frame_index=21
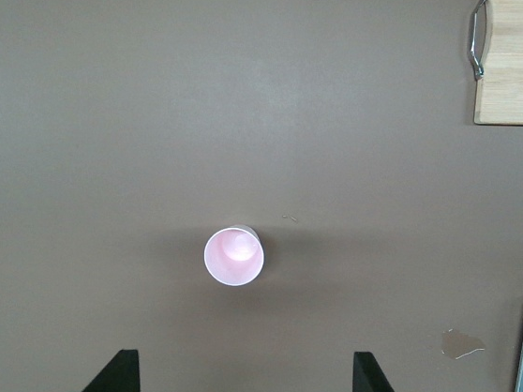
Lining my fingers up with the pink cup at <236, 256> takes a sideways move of 4.3 cm left.
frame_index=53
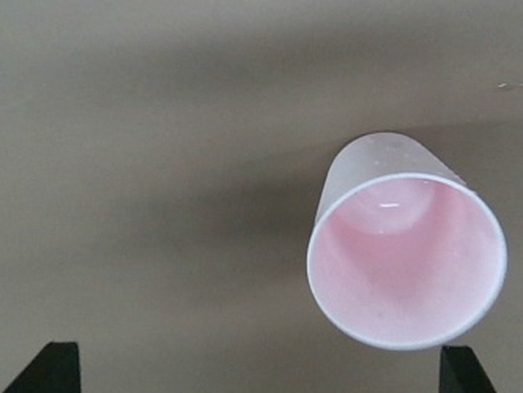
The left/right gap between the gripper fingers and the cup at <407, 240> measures 6.4 cm right.
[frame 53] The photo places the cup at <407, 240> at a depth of 30.8 cm.
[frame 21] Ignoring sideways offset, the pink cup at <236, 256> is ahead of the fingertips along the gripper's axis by 38.0 cm.
